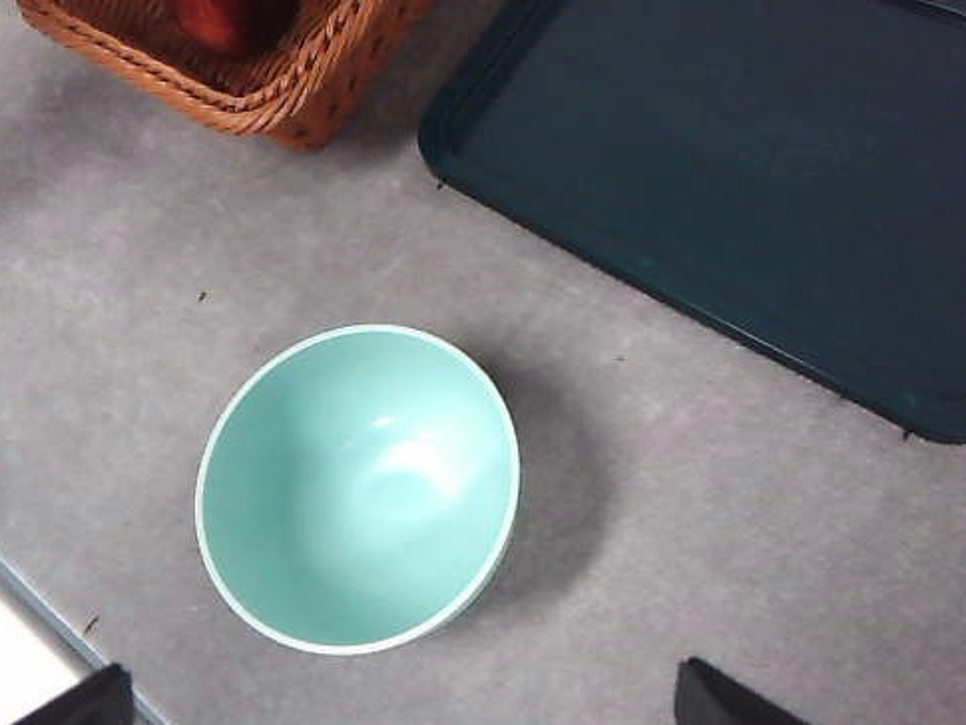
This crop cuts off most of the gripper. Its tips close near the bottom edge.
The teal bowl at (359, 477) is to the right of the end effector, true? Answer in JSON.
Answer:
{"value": false}
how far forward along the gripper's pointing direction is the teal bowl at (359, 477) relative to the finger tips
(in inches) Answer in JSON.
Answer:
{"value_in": 9.4}
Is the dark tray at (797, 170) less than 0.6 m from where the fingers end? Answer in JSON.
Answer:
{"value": true}
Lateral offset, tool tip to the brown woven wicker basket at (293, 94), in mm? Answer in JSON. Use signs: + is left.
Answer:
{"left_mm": 44}
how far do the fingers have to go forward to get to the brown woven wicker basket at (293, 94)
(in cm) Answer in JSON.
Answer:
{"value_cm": 28.8}
